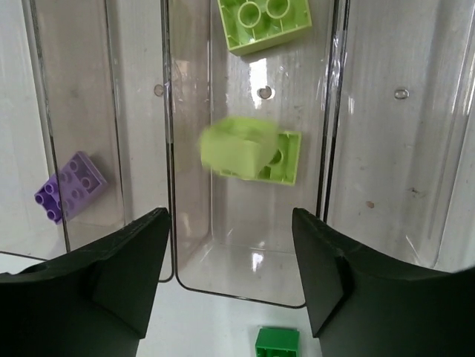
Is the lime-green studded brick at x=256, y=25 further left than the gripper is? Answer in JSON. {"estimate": false}
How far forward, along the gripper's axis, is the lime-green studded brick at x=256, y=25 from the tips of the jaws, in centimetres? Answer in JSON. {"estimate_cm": 8.5}
